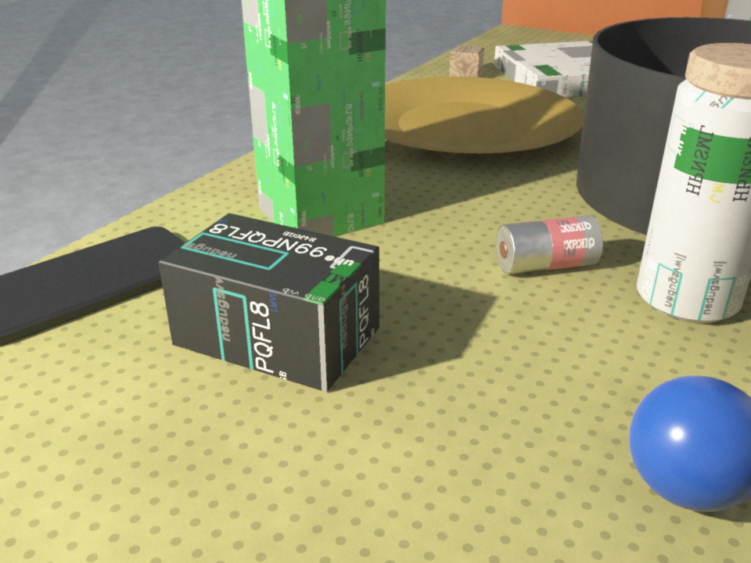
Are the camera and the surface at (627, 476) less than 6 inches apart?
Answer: No
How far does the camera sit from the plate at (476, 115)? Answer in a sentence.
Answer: That's 29.9 inches.
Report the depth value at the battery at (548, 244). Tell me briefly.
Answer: Close to 19.1 inches.
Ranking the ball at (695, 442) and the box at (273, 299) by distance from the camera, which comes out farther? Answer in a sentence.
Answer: I think the box.
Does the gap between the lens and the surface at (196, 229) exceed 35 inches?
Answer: No
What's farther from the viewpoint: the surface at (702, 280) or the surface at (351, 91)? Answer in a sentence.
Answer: My answer is the surface at (351, 91).
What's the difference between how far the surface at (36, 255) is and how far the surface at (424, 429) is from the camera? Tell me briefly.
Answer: Roughly 66.3 inches.
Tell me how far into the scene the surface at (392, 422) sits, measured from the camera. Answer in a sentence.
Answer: I'd estimate 14.9 inches.
